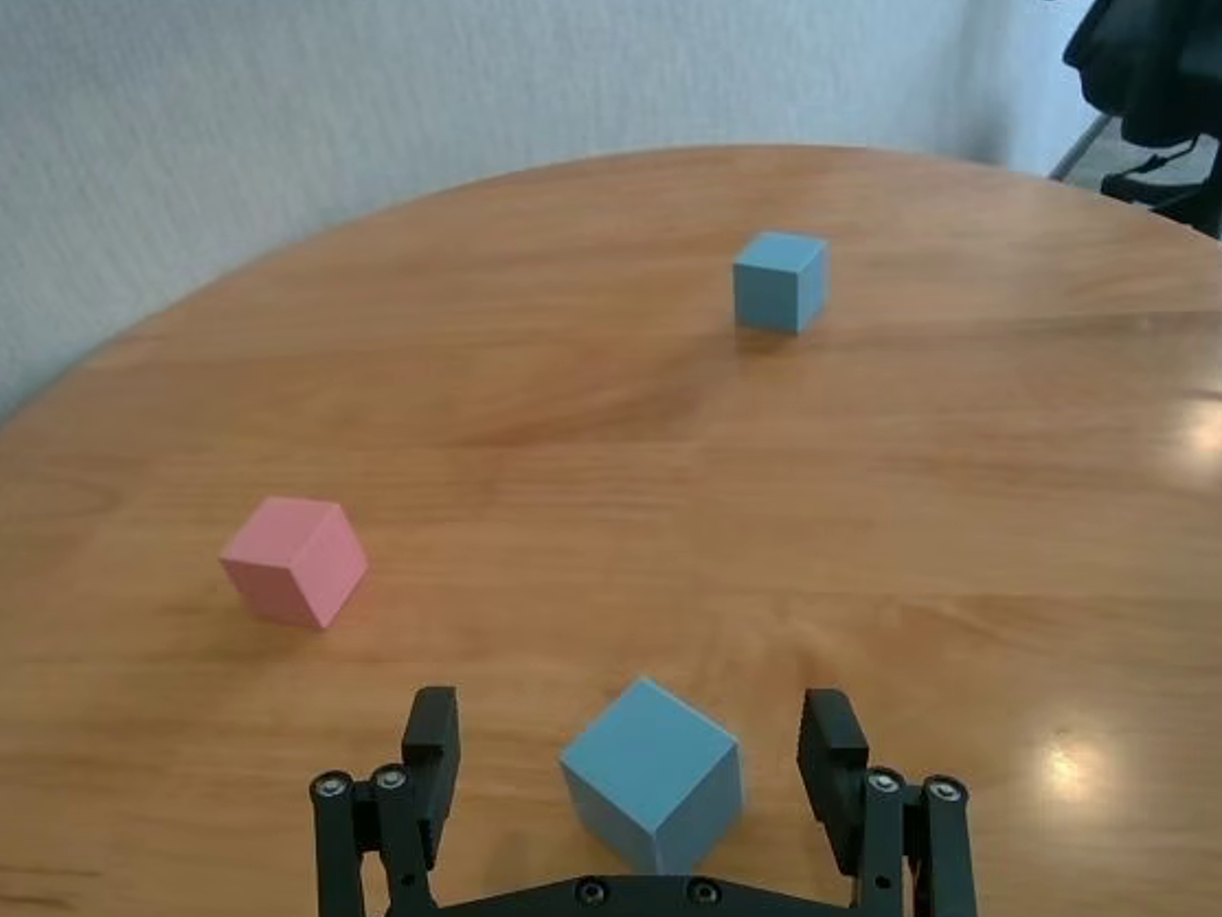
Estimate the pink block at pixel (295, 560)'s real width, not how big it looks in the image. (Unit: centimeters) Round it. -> 4 cm
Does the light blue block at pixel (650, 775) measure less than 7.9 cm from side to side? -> Yes
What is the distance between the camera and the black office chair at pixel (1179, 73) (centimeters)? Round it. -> Roughly 132 cm.
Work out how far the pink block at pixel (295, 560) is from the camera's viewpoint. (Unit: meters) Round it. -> Somewhere near 0.27 m.
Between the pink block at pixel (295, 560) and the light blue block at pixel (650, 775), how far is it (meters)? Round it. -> Estimated: 0.14 m.
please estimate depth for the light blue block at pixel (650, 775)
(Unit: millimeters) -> The light blue block at pixel (650, 775) sits about 191 mm away.
